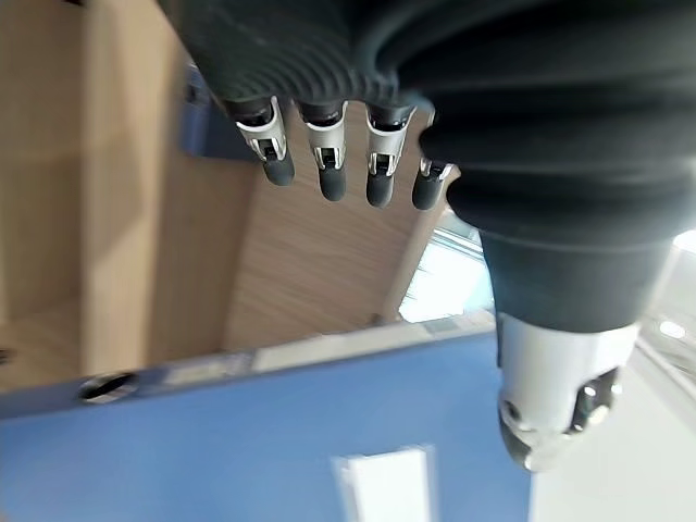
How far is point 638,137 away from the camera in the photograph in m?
0.043

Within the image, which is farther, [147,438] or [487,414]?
[487,414]

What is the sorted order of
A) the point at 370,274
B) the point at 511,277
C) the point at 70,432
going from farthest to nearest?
the point at 370,274
the point at 70,432
the point at 511,277

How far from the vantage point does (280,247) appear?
0.742 metres

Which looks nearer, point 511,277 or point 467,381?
point 511,277

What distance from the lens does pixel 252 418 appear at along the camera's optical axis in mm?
132

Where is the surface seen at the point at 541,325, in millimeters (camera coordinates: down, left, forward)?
(9, -36, 66)

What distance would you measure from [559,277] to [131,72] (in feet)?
1.700

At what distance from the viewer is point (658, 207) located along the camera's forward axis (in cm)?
4.8

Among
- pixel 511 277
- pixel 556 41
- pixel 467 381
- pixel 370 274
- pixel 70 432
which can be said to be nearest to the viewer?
pixel 556 41

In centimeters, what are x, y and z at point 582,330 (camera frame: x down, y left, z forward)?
(0.9, -4.1, 6.2)

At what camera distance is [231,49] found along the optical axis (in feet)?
0.226

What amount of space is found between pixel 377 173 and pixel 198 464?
5.66 inches

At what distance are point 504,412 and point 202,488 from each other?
113 mm

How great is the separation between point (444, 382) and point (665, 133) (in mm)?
124

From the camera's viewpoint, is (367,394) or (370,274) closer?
(367,394)

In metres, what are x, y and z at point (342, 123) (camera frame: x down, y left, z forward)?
(-0.068, 0.006, 0.150)

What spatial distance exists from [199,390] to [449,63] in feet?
0.419

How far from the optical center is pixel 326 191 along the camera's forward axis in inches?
7.32

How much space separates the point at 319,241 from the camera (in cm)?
71.6

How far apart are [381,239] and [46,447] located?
604 millimetres

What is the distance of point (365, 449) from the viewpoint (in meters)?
0.145

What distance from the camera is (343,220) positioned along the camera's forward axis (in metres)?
0.689
